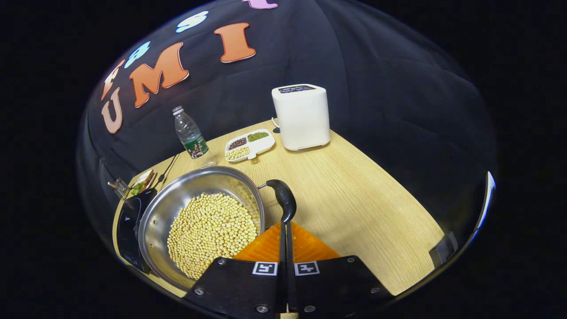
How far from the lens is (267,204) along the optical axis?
9.89 inches

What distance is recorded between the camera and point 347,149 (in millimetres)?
339

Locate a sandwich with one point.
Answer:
[142,180]

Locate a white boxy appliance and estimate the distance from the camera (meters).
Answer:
(302, 116), 0.297 meters

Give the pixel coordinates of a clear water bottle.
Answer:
[189, 133]

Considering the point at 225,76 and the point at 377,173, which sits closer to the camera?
the point at 377,173

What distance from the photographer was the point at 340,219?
0.194 m

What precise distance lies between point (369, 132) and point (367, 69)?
40.3 cm

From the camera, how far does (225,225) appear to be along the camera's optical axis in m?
0.217

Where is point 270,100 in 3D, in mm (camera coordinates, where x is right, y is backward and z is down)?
(-67, -643, -351)

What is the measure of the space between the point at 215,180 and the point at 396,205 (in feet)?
1.165

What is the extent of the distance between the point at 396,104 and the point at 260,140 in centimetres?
63.1

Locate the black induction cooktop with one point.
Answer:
(128, 221)

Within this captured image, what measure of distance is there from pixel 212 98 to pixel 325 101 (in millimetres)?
545

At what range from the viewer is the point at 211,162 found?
1.287 feet

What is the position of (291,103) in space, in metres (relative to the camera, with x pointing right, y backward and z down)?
(0.016, -0.276, -0.144)

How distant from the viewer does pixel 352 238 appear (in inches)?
6.38

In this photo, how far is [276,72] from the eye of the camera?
557 mm

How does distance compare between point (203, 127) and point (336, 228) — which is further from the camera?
point (203, 127)

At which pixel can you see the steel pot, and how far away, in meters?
(177, 199), 0.251 meters

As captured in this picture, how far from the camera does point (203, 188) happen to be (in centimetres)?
27.7

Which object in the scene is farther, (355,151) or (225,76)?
(225,76)

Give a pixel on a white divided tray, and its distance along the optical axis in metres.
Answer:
(250,144), 0.436 metres
